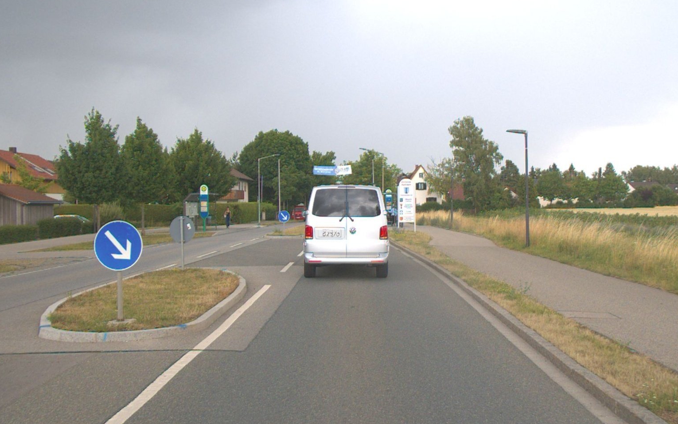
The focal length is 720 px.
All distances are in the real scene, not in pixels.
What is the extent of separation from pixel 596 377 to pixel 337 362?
246 centimetres

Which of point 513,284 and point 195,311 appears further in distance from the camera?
point 513,284

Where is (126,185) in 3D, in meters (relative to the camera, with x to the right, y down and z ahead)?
(-10.75, -1.29, 36.71)

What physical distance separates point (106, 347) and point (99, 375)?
1.85m

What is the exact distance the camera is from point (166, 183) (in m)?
44.0

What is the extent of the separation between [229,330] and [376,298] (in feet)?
12.1

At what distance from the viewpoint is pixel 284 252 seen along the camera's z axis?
25041 mm

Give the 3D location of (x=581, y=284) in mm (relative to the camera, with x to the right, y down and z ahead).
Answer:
(4879, 1379, 14241)

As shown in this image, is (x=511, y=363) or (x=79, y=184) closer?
(x=511, y=363)

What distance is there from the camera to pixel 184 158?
53.3 m

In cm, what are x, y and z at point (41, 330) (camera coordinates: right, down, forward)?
(-366, 139, 899)

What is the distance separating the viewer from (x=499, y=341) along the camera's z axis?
326 inches

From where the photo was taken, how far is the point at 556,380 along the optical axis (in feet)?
21.2

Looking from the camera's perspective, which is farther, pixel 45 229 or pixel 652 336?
pixel 45 229

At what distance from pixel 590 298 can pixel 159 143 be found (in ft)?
121

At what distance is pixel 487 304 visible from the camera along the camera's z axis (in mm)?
11131

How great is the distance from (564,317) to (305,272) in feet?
28.5

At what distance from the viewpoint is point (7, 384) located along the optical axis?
6.45 metres

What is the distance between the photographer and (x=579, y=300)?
1162cm

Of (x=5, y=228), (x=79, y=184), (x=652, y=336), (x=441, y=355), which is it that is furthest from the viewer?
(x=5, y=228)

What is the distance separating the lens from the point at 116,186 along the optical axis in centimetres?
3643

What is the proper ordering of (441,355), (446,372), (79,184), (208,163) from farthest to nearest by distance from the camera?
(208,163)
(79,184)
(441,355)
(446,372)

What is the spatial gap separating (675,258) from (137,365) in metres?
12.6
